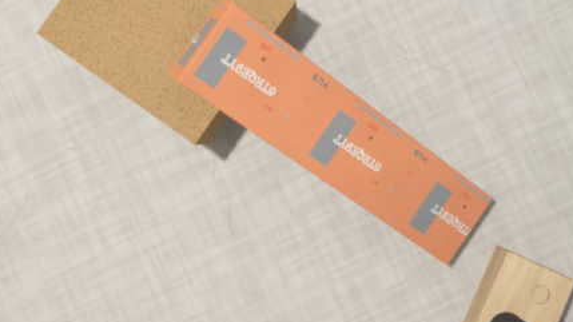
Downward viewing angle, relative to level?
Around 88 deg.
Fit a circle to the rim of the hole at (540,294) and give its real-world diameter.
Around 11 mm.
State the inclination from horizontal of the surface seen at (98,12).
Around 0 deg.
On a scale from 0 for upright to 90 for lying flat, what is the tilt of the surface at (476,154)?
Around 90 deg.
